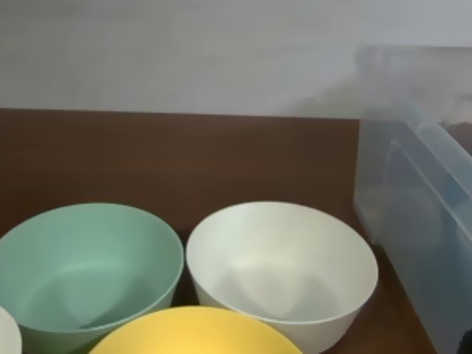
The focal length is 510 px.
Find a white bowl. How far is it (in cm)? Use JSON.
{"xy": [283, 265], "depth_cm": 37.8}
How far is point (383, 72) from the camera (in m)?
0.361
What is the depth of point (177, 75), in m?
0.603
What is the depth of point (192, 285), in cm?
35.5
